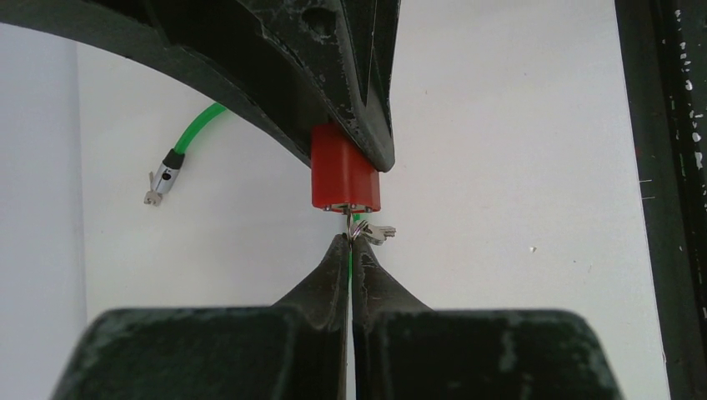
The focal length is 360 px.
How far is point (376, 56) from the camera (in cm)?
13.1
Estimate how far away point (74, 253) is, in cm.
55.3
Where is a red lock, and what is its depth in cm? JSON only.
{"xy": [344, 175], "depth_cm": 12.7}
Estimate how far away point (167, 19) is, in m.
0.08
